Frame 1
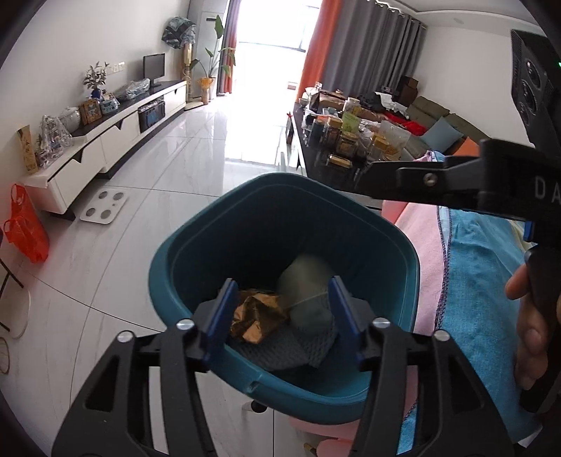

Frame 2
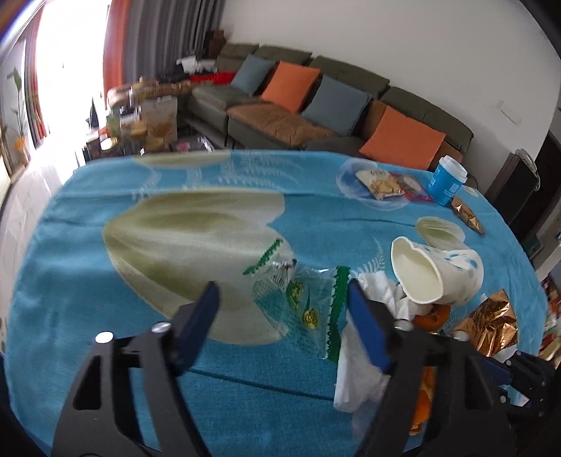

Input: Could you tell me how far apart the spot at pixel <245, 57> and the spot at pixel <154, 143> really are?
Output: 188.4 cm
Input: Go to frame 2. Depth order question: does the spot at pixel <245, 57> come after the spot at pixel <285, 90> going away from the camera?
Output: Yes
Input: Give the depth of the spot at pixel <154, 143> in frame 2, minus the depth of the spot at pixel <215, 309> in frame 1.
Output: 58.3 cm
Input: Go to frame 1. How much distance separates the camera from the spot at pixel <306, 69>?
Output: 265.8 cm
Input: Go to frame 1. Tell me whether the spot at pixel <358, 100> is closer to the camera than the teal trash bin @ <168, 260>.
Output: No
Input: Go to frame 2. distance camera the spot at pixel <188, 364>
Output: 6.1 cm
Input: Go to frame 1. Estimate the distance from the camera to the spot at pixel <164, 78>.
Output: 187.9 cm
